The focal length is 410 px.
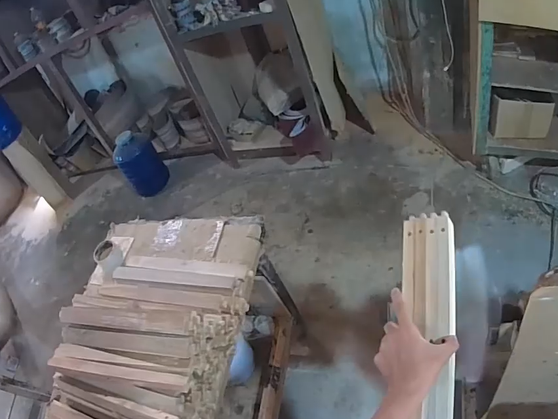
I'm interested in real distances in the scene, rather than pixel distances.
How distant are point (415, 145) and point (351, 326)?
112.3 cm

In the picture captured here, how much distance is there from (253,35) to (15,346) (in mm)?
2390

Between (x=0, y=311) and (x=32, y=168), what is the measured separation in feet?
4.025

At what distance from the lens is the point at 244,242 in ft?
3.564

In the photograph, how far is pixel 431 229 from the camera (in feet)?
2.095

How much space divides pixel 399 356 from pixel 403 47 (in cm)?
204.8

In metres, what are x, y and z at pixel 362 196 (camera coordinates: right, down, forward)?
(0.425, -0.070, 2.046)

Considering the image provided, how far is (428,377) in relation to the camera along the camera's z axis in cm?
46.8

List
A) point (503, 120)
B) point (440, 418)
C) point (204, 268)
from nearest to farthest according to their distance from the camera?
point (440, 418)
point (204, 268)
point (503, 120)

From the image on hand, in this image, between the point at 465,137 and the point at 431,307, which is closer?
the point at 431,307

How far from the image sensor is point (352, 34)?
2187mm

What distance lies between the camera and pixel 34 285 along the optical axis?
96.34 inches

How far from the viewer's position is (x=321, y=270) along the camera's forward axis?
182.2cm

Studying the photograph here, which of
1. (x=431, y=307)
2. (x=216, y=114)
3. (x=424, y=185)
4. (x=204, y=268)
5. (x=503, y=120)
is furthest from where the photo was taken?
(x=216, y=114)

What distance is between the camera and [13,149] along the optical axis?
2.577 metres

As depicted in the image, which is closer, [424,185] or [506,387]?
[506,387]

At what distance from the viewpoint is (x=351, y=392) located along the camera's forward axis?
139.6cm

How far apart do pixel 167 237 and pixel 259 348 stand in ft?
1.713

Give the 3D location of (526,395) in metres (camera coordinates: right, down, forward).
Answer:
(0.529, 0.386, 0.681)

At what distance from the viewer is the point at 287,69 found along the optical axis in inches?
82.72

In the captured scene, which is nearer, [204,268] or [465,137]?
[204,268]

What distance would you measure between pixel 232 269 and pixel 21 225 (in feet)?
9.581

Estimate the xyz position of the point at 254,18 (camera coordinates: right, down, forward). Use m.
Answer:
(-0.151, -0.960, 1.864)
